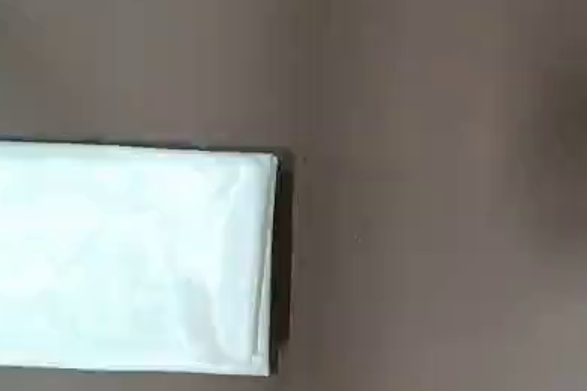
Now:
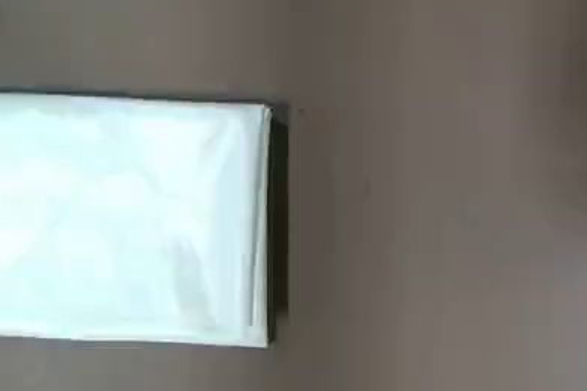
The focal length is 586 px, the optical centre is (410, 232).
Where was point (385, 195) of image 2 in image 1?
[379, 235]
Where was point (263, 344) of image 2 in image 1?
[265, 373]
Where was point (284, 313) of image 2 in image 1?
[285, 344]
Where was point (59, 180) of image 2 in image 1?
[82, 222]
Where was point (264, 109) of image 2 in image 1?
[272, 158]
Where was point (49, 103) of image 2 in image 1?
[76, 153]
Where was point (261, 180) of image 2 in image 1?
[268, 221]
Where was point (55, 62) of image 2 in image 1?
[84, 117]
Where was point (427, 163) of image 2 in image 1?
[417, 207]
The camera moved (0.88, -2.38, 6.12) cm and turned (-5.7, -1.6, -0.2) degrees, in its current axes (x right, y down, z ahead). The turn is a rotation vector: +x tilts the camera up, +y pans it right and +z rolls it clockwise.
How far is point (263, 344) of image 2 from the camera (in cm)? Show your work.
In image 1: (265, 373)
Lens distortion: small
Corrected for the turn = (265, 373) rotated by (5.7, 1.6, 0.2) degrees = (284, 311)
Parallax in y = 311 - 344 = -33 px
Pixels from centre = 311 - 232 = 79 px
Depth = (focal length × move down - pixels from centre × move ahead) / parallax = (586 × (-2.38) - 79 × 6.12) / (-33) = (-1394.68 - 483.48) / (-33) = -1878.16 / (-33) = 56.9 cm
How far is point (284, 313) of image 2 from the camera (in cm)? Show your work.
In image 1: (285, 344)
Lens distortion: small
Corrected for the turn = (285, 344) rotated by (5.7, 1.6, 0.2) degrees = (303, 284)
Parallax in y = 284 - 313 = -29 px
Pixels from centre = 284 - 232 = 52 px
Depth = (focal length × move down - pixels from centre × move ahead) / parallax = (586 × (-2.38) - 52 × 6.12) / (-29) = (-1394.68 - 318.24) / (-29) = -1712.92 / (-29) = 59.1 cm
